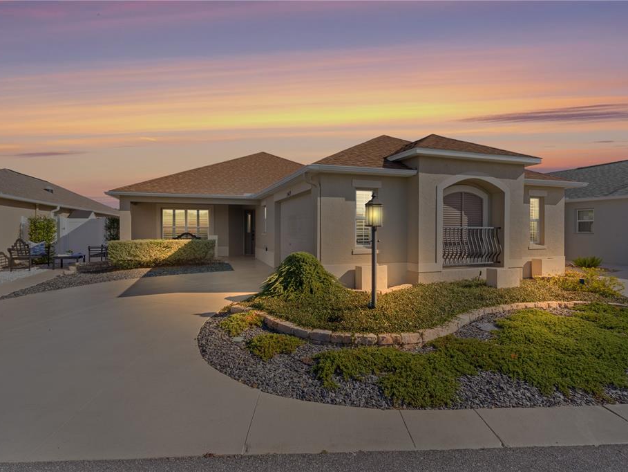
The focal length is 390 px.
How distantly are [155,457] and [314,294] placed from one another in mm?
5141

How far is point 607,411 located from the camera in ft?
13.5

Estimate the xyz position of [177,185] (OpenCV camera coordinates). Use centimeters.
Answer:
(-639, -236, 1840)

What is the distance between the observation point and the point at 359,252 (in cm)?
1082

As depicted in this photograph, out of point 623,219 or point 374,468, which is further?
point 623,219

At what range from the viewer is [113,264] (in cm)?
1559

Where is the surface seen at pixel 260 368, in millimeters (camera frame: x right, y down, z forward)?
(-712, 1757, 5164)

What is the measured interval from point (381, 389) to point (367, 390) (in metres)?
0.15

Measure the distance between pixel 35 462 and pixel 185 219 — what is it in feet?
56.0

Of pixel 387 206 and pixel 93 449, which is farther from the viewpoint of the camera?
pixel 387 206

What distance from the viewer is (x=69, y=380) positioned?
4.92 metres

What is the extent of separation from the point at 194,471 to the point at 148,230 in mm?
17589

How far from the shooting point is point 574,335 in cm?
626

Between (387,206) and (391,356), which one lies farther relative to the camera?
(387,206)

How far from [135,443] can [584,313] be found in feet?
26.8

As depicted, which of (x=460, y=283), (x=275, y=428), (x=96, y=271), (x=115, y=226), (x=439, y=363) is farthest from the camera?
(x=115, y=226)

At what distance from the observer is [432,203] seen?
10.7 metres

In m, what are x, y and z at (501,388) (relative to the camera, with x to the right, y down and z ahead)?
(2.22, 1.80, 4.53)

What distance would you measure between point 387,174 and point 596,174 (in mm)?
17474

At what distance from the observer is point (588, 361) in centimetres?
521

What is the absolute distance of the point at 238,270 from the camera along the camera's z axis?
588 inches

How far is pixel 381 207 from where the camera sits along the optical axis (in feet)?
25.0

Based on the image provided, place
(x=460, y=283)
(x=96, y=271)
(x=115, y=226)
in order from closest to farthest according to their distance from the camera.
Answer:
1. (x=460, y=283)
2. (x=96, y=271)
3. (x=115, y=226)
